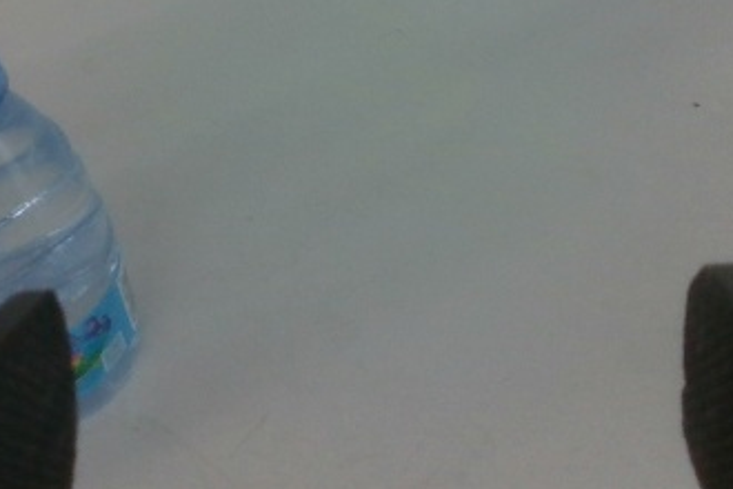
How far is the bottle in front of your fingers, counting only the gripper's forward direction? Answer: roughly 16.9 cm
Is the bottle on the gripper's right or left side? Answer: left
